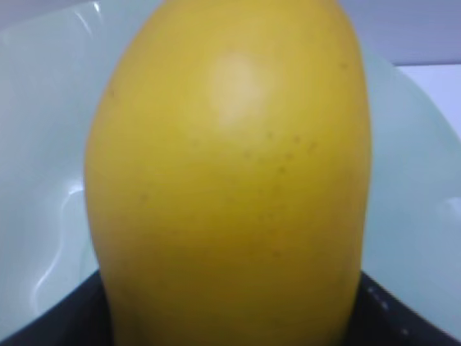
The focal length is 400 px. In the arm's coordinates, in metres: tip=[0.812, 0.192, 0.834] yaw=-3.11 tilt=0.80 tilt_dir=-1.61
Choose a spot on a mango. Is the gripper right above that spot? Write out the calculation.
Mango: at (232, 205)
Where the gripper would land: (226, 288)
Error right in the image ≈ -0.005 m
Error up in the image ≈ 0.003 m
Image right, in the arm's axes = (cos(yaw), sin(yaw)) = (cos(-3.11), sin(-3.11)) = (-1.000, -0.032)
Image up, in the arm's axes = (-sin(yaw), cos(yaw)) = (0.032, -1.000)
Move = error right · image right + error up · image up = -0.005 · (-1.000, -0.032) + 0.003 · (0.032, -1.000) = (0.005, -0.003) m
Target = tip + move = (0.812, 0.192) + (0.005, -0.003) = (0.817, 0.189) m
Length of the move = √(0.005² + (-0.003)²) = 0.006 m
Lined up (within 0.02 m)? 0.006 < 0.02, so yes
